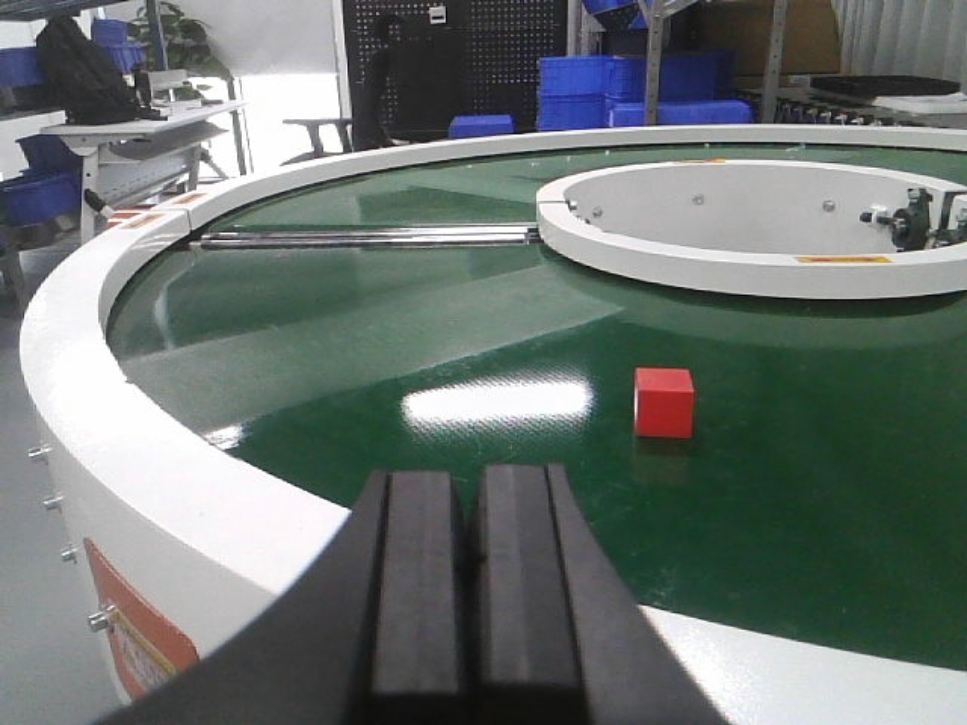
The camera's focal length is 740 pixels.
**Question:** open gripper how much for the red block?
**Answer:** About 0.037 metres.

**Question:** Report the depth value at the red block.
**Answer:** About 0.491 metres.

